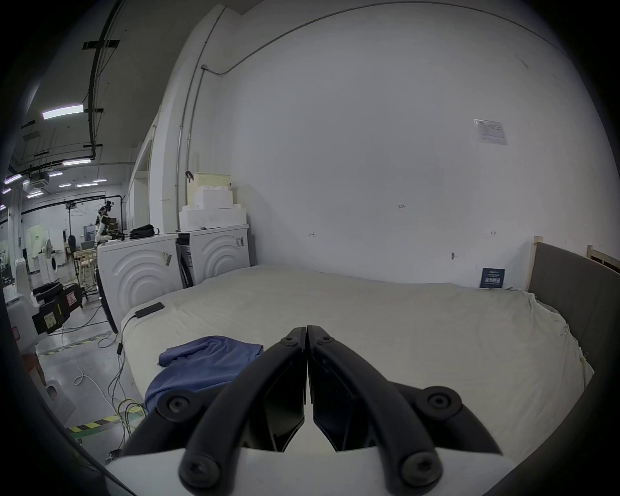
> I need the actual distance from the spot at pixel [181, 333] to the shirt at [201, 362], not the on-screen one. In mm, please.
225
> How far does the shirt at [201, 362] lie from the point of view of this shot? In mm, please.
404
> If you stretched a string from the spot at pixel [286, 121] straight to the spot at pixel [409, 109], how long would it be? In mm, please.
986
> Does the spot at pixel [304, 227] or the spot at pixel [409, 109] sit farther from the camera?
spot at pixel [304, 227]
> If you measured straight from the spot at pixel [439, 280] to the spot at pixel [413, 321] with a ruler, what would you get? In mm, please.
549
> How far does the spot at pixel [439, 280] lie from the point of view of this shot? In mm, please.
955
